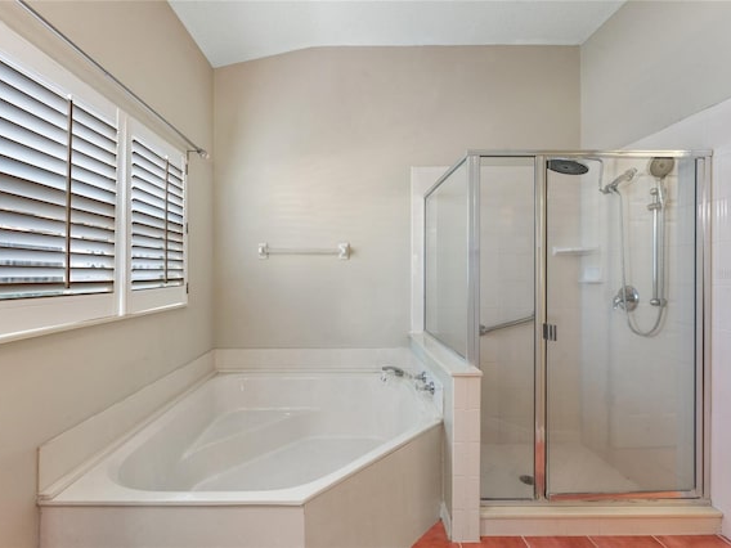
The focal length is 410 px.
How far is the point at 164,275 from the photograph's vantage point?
208cm

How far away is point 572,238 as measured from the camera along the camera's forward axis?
2.13 m

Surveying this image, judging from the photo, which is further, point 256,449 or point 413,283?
point 413,283

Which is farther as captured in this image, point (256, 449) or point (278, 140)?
point (278, 140)

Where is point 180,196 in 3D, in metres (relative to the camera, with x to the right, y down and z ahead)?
(-1.06, -0.45, 2.30)

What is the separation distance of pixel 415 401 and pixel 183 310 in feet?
4.71

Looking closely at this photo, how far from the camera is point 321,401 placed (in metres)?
2.69

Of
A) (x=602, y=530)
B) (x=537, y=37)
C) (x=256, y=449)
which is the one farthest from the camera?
(x=537, y=37)

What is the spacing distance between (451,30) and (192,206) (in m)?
2.01

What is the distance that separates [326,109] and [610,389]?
7.95ft

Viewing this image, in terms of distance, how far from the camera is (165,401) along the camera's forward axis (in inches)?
83.0

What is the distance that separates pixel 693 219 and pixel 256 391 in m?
2.58

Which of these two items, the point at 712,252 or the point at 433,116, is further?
the point at 433,116

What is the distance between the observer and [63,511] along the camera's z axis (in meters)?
1.29

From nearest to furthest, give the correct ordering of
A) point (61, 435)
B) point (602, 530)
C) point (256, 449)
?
point (61, 435) → point (602, 530) → point (256, 449)

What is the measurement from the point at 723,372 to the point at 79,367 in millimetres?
2647

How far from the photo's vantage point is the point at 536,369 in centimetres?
205

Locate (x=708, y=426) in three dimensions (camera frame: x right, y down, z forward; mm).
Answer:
(1556, 693, 1903)

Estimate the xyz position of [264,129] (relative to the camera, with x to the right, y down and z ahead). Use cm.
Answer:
(-71, -101, 281)

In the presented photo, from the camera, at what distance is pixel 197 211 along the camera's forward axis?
2559mm

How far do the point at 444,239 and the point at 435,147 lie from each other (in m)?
0.81

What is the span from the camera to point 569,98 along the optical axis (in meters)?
2.87

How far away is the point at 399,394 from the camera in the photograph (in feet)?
8.26
